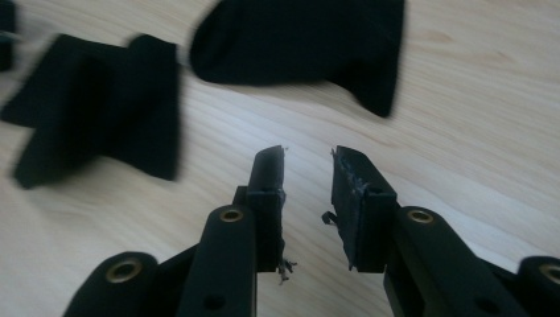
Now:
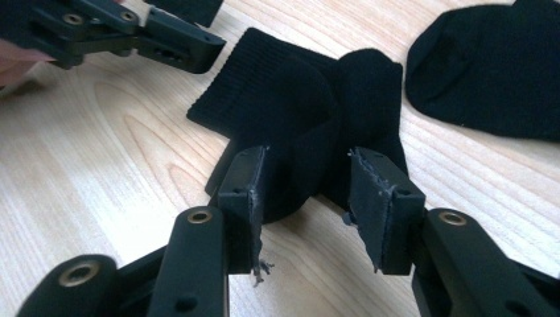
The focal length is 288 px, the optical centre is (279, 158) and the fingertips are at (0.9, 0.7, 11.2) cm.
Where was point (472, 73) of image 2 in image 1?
[238, 41]
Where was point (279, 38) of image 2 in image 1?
[89, 40]
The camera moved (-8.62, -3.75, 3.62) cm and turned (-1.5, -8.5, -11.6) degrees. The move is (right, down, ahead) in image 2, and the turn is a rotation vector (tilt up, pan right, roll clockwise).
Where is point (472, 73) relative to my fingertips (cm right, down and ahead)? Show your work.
Same point in image 1: (238, 41)
Lens distortion: small
With the camera's turn undone = (238, 41) rotated by (1.5, 8.5, 11.6) degrees = (306, 31)
Parallax in x = 306 - 472 = -166 px
Pixels from centre = 306 - 279 = 27 px
Depth = (focal length * move right - pixels from centre * move ahead) / parallax = (288 * (-8.62) - 27 * 3.62) / (-166) = (-2482.56 - 97.74) / (-166) = -2580.3 / (-166) = 15.5 cm
Right of the camera = (x - centre x) * depth / focal length = (472 - 279) * 15.5 / 288 = 10.4 cm
Down from the camera = (y - centre y) * depth / focal length = (73 - 158) * 15.5 / 288 = -4.6 cm
From the fingertips = (right, down, depth) - fingertips = (10.4, -4.6, 15.5) - (0.9, 0.7, 11.2) = (9.5, -5.3, 4.3) cm
Would closing now pinch that exact spot? no
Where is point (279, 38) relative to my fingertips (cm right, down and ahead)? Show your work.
Same point in image 1: (89, 40)
Lens distortion: small
With the camera's turn undone = (89, 40) rotated by (1.5, 8.5, 11.6) degrees = (169, 11)
Parallax in x = 169 - 279 = -110 px
Pixels from centre = 169 - 279 = -110 px
Depth = (focal length * move right - pixels from centre * move ahead) / parallax = (288 * (-8.62) - (-110) * 3.62) / (-110) = (-2482.56 - (-398.2)) / (-110) = -2084.36 / (-110) = 18.9 cm
Right of the camera = (x - centre x) * depth / focal length = (279 - 279) * 18.9 / 288 = 0.0 cm
Down from the camera = (y - centre y) * depth / focal length = (38 - 158) * 18.9 / 288 = -7.9 cm
From the fingertips = (right, down, depth) - fingertips = (0.0, -7.9, 18.9) - (0.9, 0.7, 11.2) = (-0.9, -8.6, 7.7) cm
Would closing now pinch that exact spot? no
